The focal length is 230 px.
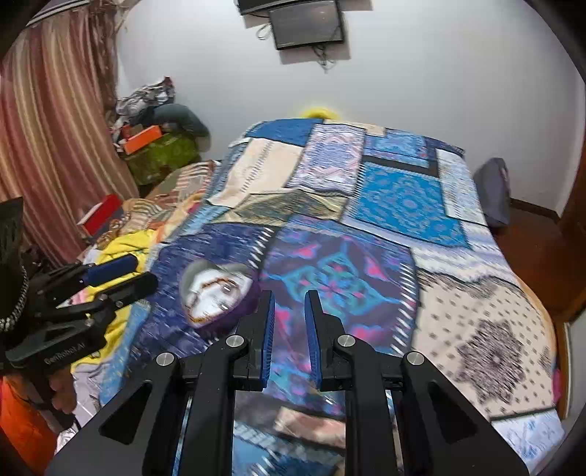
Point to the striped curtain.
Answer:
(47,139)

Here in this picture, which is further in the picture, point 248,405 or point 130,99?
point 130,99

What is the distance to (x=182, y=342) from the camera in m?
0.237

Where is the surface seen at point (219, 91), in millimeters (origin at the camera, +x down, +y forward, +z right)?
(-1059, 1288, -465)

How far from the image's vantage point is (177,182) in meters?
1.041

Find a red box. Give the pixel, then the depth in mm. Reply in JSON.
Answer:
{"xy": [100, 217], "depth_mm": 922}

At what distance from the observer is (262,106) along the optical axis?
1305mm

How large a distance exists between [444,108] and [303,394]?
147.3 cm

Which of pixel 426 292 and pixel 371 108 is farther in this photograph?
pixel 371 108

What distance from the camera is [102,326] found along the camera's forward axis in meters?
0.096

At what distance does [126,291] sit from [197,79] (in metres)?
1.738

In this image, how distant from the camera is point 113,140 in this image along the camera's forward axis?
130.7 centimetres

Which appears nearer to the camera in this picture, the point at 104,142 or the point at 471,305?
the point at 471,305

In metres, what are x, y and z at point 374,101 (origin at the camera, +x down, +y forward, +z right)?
(-0.819, 1.057, 0.514)

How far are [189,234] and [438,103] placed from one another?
4.615ft

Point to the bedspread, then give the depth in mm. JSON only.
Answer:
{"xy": [403, 205], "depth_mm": 449}

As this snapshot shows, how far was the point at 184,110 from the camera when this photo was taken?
4.286 ft

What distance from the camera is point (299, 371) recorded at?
20.9 centimetres

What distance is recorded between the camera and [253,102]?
1.300 meters

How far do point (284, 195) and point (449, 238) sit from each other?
1.168ft
